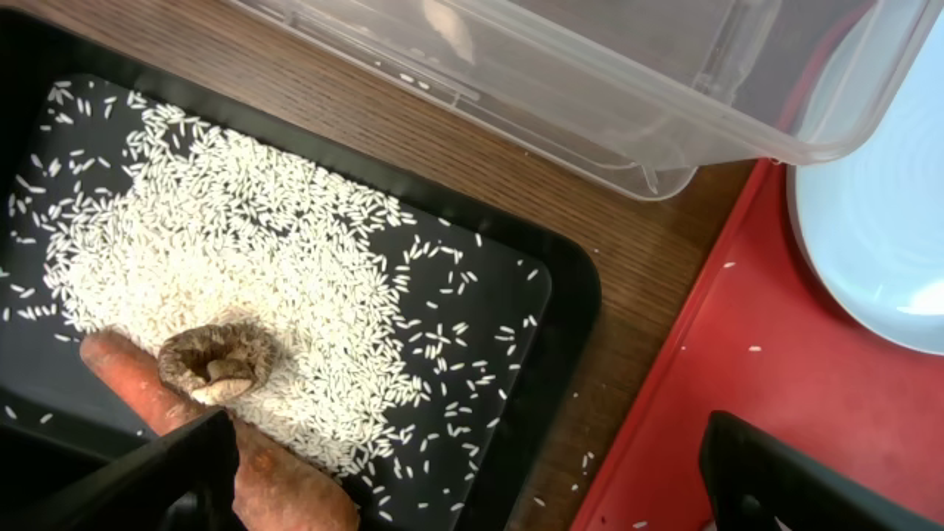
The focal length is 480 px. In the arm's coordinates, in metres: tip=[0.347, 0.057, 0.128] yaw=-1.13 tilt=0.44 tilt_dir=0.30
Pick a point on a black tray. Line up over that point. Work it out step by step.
Black tray: pixel (568, 295)
Going straight down, the gripper lands at: (452, 330)
Gap right in the picture ~ 0.056 m
Gap up in the picture ~ 0.016 m
Picture right, in the arm's axes = (cos(yaw), sin(yaw)) = (cos(-1.13), sin(-1.13)) = (0.427, -0.904)
Picture up, in the arm's axes = (-sin(yaw), cos(yaw)) = (0.904, 0.427)
Move = gap right * picture right + gap up * picture up = 0.056 * (0.427, -0.904) + 0.016 * (0.904, 0.427) = (0.038, -0.044) m
Goal = tip + move = (0.347, 0.057) + (0.038, -0.044) = (0.385, 0.013) m
Distance to move = sqrt(0.038**2 + (-0.044)**2) = 0.058 m
Lined up before moving (within 0.02 m)? 0.058 >= 0.02, so no
